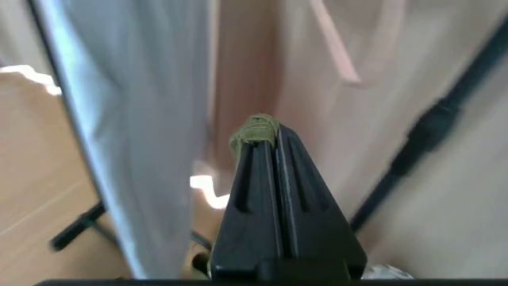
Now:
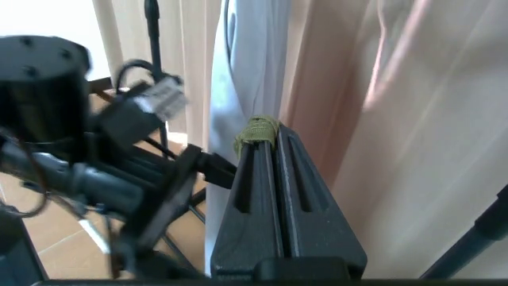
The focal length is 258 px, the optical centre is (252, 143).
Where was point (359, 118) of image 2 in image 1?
[285, 76]
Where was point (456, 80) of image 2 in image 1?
[371, 29]
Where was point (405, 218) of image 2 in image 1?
[336, 169]
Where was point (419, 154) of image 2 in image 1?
[343, 106]
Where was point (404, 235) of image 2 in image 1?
[336, 184]
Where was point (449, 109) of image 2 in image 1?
[366, 59]
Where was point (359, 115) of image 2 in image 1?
[286, 73]
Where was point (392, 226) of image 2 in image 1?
[326, 178]
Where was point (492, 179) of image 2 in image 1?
[404, 123]
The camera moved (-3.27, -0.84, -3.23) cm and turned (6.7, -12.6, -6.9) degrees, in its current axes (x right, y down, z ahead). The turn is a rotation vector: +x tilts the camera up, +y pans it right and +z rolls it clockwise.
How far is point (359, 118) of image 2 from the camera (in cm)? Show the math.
Same point in image 1: (285, 76)
Lens distortion: small
Corrected for the turn = (285, 76) rotated by (-6.7, 12.6, 6.9) degrees = (350, 113)
Parallax in x = 350 − 359 = -9 px, too small to triangulate
Estimated depth ≈ 57.1 cm
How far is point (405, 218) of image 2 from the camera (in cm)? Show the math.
Same point in image 1: (336, 169)
Lens distortion: small
Corrected for the turn = (336, 169) rotated by (-6.7, 12.6, 6.9) degrees = (401, 219)
Parallax in x = 401 − 405 = -4 px, too small to triangulate
Estimated depth ≈ 60.7 cm
